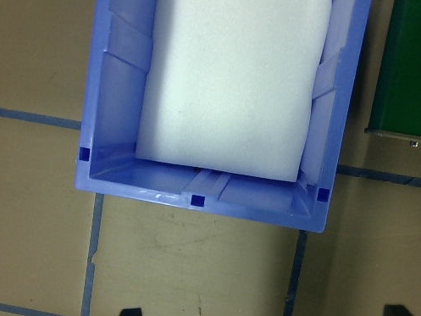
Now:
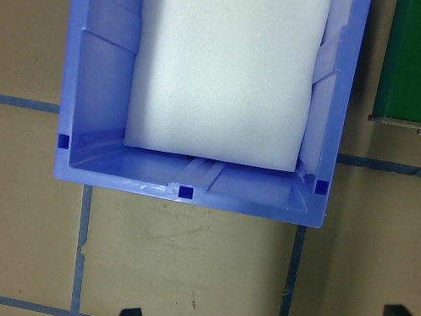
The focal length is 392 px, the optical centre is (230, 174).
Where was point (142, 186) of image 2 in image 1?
[157, 195]
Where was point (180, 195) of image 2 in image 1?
[192, 203]
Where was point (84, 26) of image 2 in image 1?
[105, 48]
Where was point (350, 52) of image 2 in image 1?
[348, 72]
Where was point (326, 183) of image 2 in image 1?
[327, 191]
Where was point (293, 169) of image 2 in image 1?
[295, 180]
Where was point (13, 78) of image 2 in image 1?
[29, 95]
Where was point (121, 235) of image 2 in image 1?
[130, 244]
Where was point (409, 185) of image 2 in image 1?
[404, 193]
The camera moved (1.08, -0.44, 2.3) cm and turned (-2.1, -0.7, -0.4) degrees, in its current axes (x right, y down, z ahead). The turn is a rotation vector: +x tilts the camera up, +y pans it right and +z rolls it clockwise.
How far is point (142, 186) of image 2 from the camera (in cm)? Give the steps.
In image 1: (157, 195)
Lens distortion: small
Corrected for the turn = (157, 195) rotated by (2.1, 0.7, 0.4) degrees = (162, 180)
Shift in x = 162 - 142 = 20 px
Pixels from centre = 162 - 230 = -68 px
Depth = (focal length × move right - pixels from centre × move ahead) / shift = (392 × 1.08 - (-68) × 2.3) / 20 = (423.36 - (-156.4)) / 20 = 579.76 / 20 = 29.0 cm
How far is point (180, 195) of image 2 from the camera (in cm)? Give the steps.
In image 1: (192, 203)
Lens distortion: small
Corrected for the turn = (192, 203) rotated by (2.1, 0.7, 0.4) degrees = (197, 188)
Shift in x = 197 - 180 = 17 px
Pixels from centre = 197 - 230 = -33 px
Depth = (focal length × move right - pixels from centre × move ahead) / shift = (392 × 1.08 - (-33) × 2.3) / 17 = (423.36 - (-75.9)) / 17 = 499.26 / 17 = 29.4 cm
